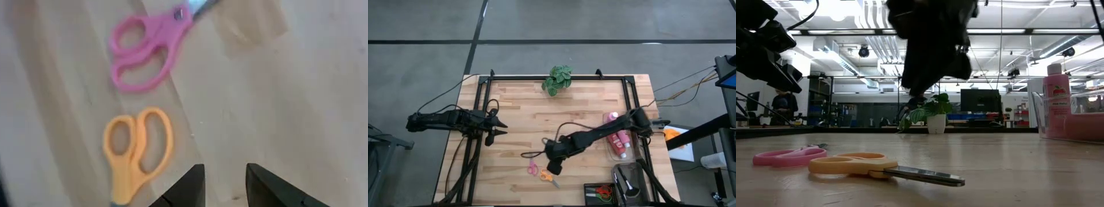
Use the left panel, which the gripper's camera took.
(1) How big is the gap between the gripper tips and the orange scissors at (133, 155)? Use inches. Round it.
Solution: 4 inches
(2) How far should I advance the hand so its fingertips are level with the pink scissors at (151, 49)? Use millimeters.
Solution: 98 millimeters
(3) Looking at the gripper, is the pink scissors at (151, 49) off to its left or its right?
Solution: Left
